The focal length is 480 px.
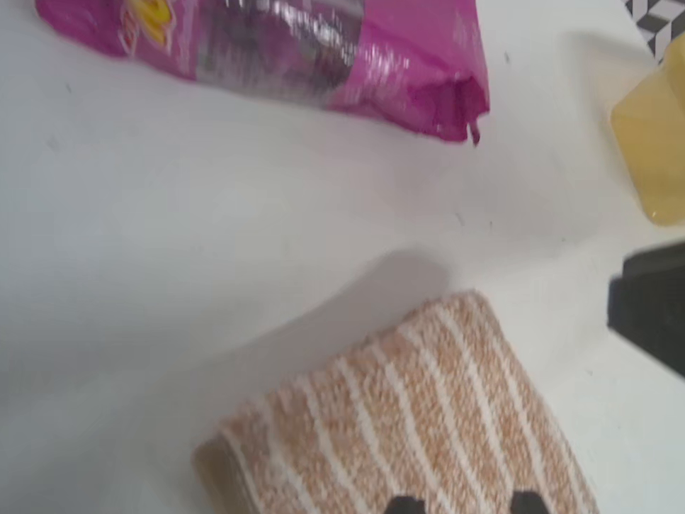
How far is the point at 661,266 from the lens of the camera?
11.5cm

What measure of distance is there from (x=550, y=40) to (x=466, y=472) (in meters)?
0.319

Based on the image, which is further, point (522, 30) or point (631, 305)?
point (522, 30)

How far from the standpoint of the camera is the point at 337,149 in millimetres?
229

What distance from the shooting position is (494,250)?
25.1 centimetres

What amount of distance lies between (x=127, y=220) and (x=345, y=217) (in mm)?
86

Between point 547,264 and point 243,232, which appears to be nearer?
point 243,232

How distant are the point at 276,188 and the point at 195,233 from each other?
0.127 feet

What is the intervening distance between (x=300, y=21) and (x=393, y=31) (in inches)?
1.55

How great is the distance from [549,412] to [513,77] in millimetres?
213

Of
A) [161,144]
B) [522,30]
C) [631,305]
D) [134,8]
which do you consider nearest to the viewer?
[631,305]

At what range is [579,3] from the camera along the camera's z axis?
407mm

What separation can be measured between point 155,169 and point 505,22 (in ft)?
0.904

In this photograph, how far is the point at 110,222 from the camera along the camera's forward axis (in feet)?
0.584

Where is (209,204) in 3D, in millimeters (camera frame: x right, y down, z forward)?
(-50, -20, 194)

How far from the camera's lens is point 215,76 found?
197 millimetres

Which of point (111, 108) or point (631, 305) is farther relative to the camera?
point (111, 108)

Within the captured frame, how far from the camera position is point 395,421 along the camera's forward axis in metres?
0.187

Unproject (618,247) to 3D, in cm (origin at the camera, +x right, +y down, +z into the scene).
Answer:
(19.1, -0.6, 30.4)

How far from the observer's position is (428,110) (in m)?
0.223

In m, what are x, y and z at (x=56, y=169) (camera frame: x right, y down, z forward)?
(-0.096, -0.029, 0.177)

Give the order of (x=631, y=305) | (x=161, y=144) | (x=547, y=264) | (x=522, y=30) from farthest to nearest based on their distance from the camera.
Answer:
(x=522, y=30) → (x=547, y=264) → (x=161, y=144) → (x=631, y=305)

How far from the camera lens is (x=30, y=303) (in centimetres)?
16.2
